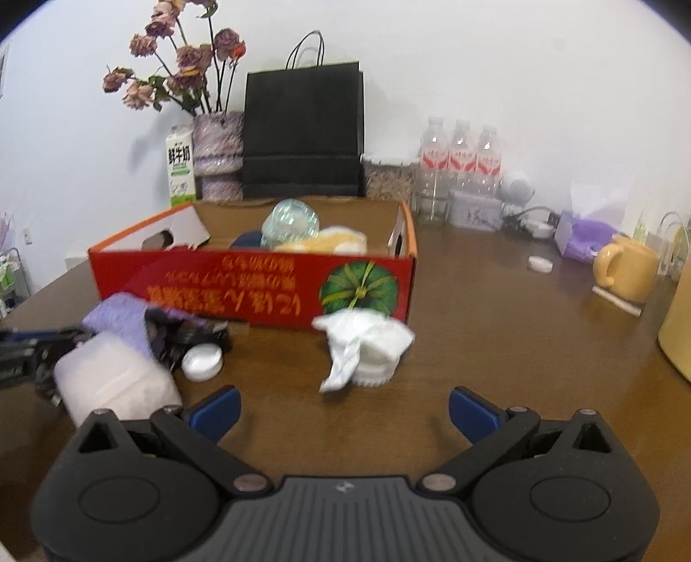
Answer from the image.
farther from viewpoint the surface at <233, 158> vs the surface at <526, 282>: the surface at <233, 158>
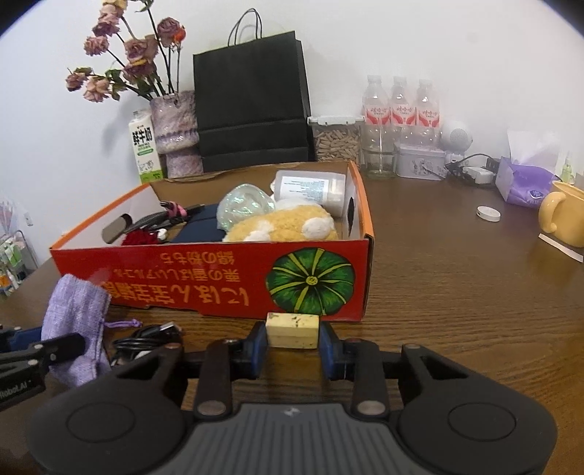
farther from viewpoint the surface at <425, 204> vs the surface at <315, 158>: the surface at <315, 158>
